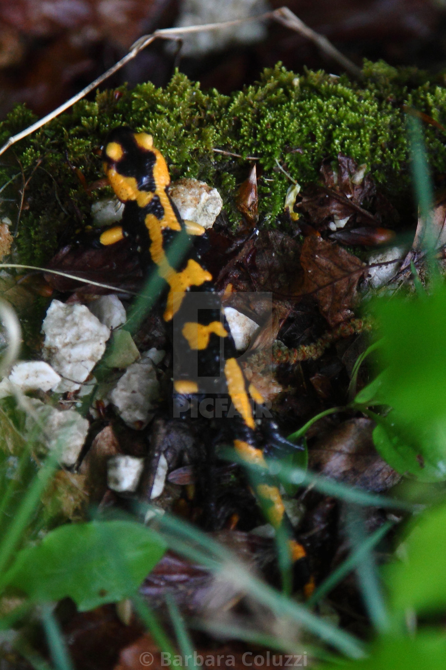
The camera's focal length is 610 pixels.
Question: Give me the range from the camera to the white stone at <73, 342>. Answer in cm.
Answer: I'd estimate 20.8 cm.

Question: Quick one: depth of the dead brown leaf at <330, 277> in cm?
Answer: That's 22.0 cm.

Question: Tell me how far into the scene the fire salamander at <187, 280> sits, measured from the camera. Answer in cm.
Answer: 22.0 cm or so.

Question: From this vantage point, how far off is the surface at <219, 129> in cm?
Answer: Roughly 23.2 cm.

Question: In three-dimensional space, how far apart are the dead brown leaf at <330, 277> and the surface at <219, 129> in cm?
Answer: Somewhere around 7.1 cm.

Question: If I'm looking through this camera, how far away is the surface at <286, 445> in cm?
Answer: I'd say 19.8 cm.

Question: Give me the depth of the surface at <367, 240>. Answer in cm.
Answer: Looks like 22.7 cm.

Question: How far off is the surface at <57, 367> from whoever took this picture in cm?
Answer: Its depth is about 20.8 cm.

